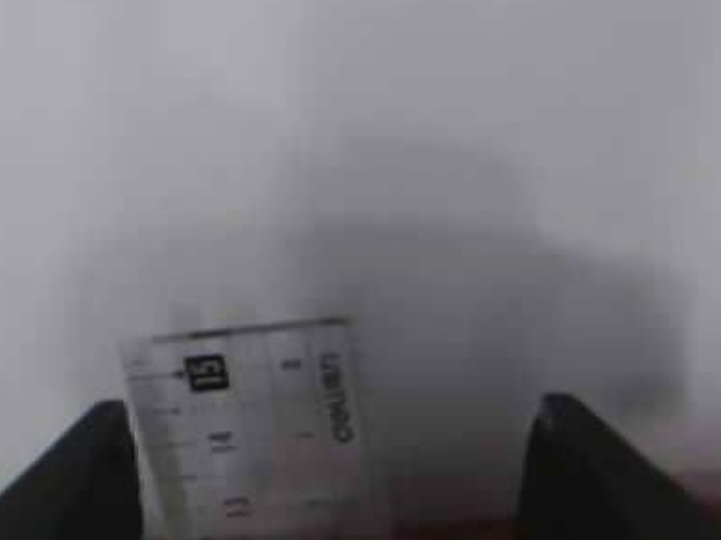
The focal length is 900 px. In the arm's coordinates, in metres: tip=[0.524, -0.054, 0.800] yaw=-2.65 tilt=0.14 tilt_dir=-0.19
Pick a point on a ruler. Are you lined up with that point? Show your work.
Ruler: at (259, 445)
Where the gripper would land: (325, 424)
Gap right in the image: about -0.008 m
Gap up in the image: about 0.002 m
Image right, in the arm's axes = (cos(yaw), sin(yaw)) = (cos(-2.65), sin(-2.65)) = (-0.882, -0.472)
Image up, in the arm's axes = (-sin(yaw), cos(yaw)) = (0.472, -0.882)
Move = gap right * image right + gap up * image up = -0.008 * (-0.882, -0.472) + 0.002 * (0.472, -0.882) = (0.008, 0.002) m
New position = tip + move = (0.524, -0.054) + (0.008, 0.002) = (0.532, -0.052) m
Length of the move = sqrt(0.008^2 + 0.002^2) = 0.008 m
Lined up (within 0.02 m)? 0.008 < 0.02, so yes
